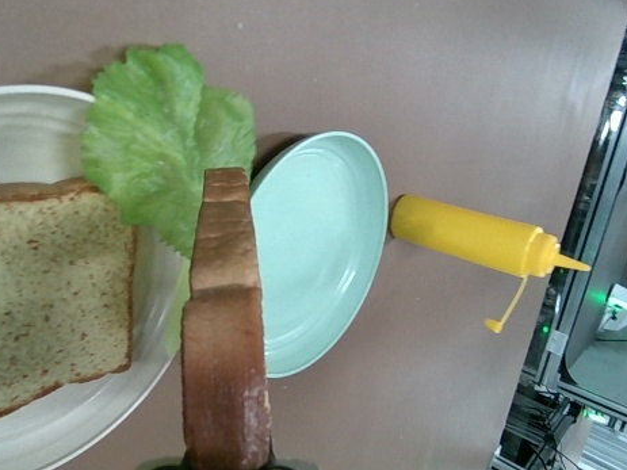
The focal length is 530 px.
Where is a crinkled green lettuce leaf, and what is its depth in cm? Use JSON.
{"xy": [161, 127], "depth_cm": 25.8}
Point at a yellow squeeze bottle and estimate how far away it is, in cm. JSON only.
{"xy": [513, 247], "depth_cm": 46.1}
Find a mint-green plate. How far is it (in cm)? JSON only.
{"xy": [318, 199], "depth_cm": 43.1}
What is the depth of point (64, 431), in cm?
29.9
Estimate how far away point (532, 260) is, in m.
0.460
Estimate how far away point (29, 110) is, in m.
0.235
